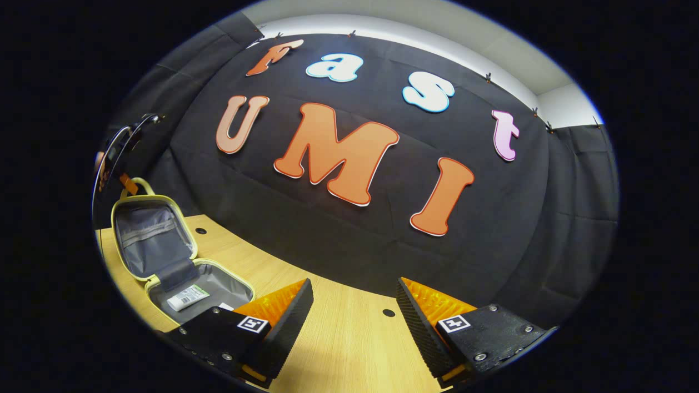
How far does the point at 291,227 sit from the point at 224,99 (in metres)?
0.74

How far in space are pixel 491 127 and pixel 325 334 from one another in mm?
924

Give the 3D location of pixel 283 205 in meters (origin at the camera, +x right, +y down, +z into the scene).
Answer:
(-0.218, 0.028, 0.577)

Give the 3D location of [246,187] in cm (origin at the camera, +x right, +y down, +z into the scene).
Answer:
(-36.9, -4.5, 58.7)

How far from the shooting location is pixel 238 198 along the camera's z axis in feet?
1.96

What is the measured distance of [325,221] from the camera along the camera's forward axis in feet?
1.86

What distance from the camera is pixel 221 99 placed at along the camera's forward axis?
0.58m

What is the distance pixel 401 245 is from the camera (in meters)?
0.55

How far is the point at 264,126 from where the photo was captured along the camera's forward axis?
1.816 ft

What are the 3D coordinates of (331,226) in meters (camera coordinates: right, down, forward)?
(-0.056, 0.106, 0.567)

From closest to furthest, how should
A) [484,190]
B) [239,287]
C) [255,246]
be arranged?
1. [239,287]
2. [484,190]
3. [255,246]

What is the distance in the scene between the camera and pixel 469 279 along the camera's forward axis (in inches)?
21.39

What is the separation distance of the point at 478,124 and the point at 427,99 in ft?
0.69

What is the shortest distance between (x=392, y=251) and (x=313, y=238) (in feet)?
0.87

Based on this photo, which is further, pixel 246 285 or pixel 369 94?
pixel 369 94

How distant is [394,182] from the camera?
1.740ft

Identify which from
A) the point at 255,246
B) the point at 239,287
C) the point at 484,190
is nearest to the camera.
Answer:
the point at 239,287

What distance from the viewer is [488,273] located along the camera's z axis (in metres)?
0.53

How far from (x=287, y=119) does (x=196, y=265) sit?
1.838 feet

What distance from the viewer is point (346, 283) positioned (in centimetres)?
59.5

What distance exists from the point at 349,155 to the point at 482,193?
1.533 feet

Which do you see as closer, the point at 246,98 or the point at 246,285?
the point at 246,285

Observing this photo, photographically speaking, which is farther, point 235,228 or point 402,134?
point 235,228
